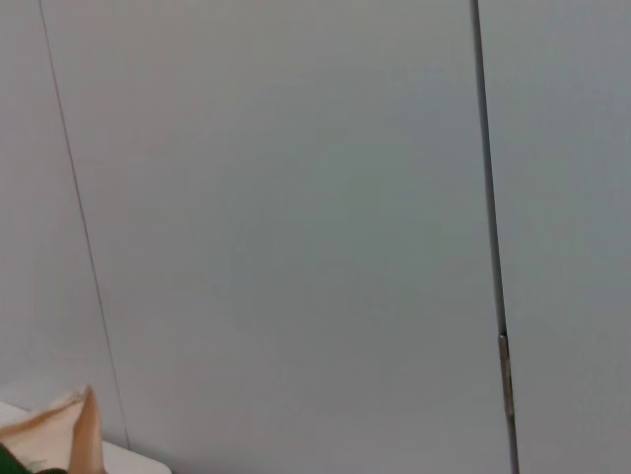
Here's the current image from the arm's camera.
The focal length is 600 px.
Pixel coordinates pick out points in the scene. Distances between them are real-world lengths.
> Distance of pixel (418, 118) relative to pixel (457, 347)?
approx. 12.3 cm
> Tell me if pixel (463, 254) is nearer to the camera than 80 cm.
yes
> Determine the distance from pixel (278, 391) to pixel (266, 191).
approx. 14.7 cm
